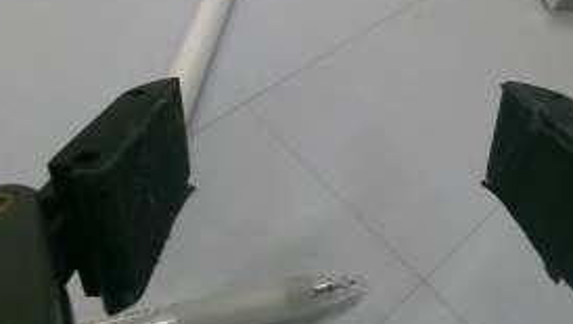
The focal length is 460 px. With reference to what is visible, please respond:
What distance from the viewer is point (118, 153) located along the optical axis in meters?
0.079

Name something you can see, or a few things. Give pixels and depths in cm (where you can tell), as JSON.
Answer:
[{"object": "long white stick", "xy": [208, 21], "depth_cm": 19.2}, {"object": "clear pen", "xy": [222, 312]}]

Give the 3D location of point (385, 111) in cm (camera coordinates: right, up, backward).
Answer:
(3.9, 2.0, -17.7)

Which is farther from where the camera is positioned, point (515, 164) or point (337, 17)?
point (337, 17)

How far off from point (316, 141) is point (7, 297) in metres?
0.123

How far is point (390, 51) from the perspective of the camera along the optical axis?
19.6cm

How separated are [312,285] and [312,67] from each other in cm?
9.5

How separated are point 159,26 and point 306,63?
6.8 cm

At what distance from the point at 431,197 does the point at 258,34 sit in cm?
10.3

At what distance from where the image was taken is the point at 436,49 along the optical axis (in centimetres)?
19.7

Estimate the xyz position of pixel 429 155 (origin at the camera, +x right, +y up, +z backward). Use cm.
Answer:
(5.3, 0.2, -16.6)

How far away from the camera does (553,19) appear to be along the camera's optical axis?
208 millimetres

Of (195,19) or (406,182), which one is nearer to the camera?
(406,182)

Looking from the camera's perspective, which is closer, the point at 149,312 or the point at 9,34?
the point at 149,312

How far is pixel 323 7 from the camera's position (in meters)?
0.211

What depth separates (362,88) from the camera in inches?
7.22

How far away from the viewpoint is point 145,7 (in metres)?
0.209

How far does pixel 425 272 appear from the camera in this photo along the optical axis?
14.2 centimetres
